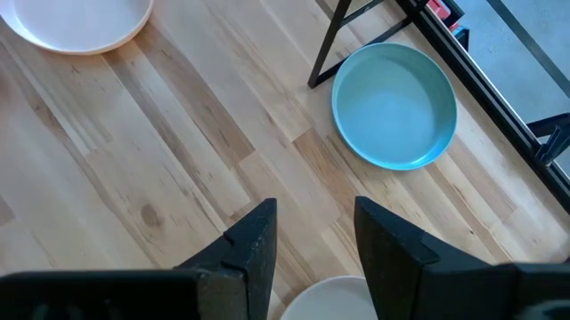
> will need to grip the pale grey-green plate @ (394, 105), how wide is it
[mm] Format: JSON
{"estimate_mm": 185}
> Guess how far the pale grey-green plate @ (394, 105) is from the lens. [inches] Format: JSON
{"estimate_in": 16.6}
